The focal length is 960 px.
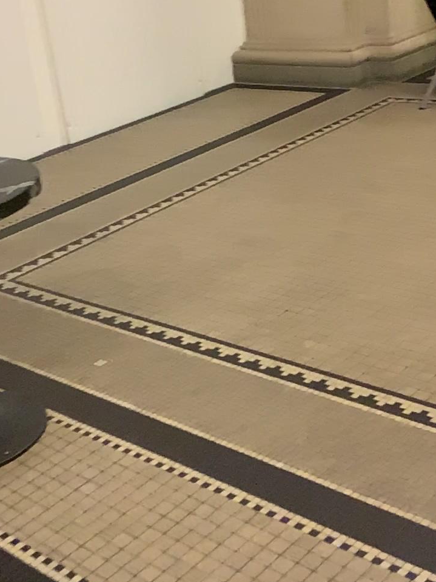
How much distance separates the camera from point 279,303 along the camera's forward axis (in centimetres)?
327

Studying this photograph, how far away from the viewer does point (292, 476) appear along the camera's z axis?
238 cm

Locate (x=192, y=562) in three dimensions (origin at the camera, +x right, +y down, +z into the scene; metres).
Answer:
(-0.06, 0.58, 2.13)

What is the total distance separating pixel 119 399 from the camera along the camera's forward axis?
2.82 metres

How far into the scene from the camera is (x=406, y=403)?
2616mm

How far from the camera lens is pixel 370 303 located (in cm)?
319

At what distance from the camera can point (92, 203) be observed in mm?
4494

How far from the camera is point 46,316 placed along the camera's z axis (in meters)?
3.41

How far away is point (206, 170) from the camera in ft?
15.6

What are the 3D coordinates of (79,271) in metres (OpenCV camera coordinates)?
(-0.54, -0.08, 3.75)

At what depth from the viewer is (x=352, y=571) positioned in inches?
80.5

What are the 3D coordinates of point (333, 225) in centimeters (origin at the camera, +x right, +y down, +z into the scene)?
(46, -26, 387)
